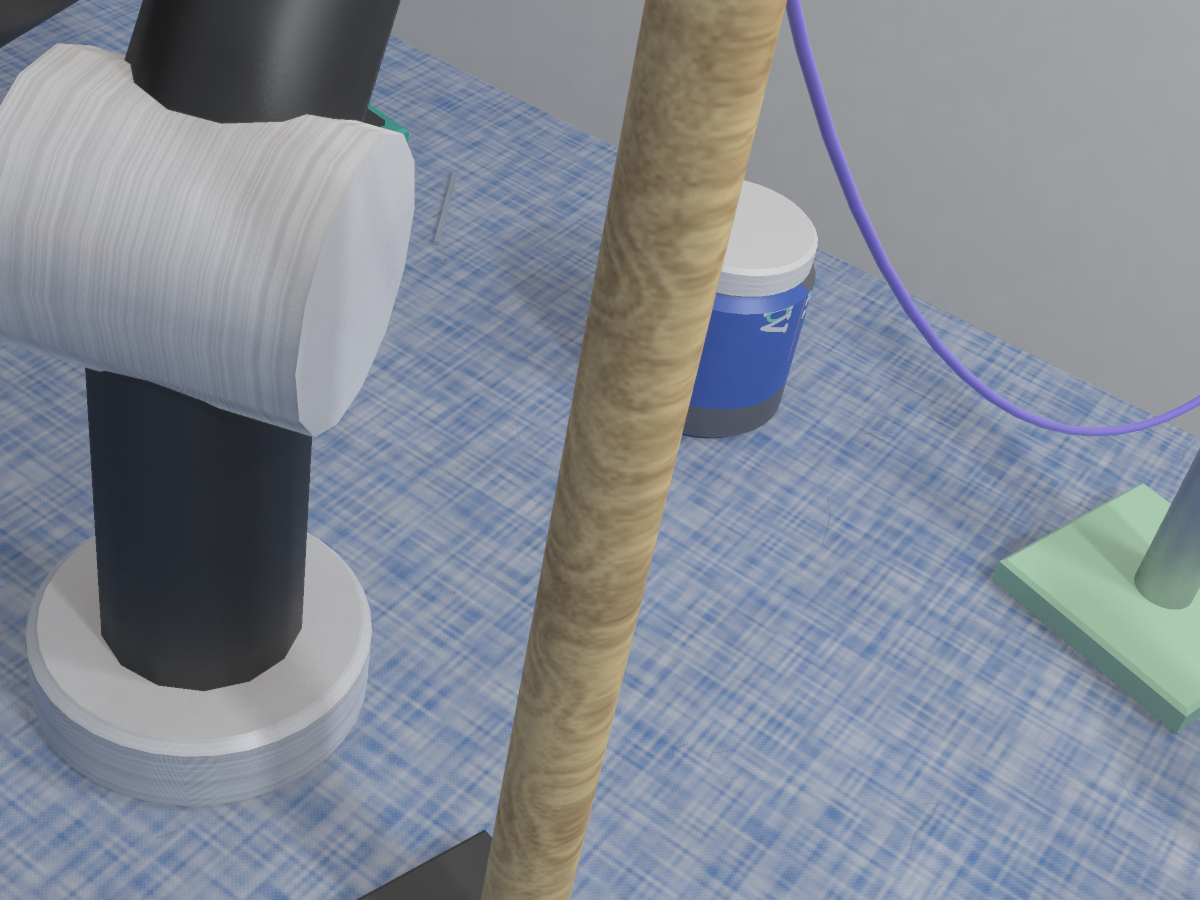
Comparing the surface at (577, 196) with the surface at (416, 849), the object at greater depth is the surface at (577, 196).
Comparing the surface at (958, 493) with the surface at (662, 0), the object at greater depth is the surface at (958, 493).
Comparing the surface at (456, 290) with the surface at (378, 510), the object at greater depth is the surface at (456, 290).
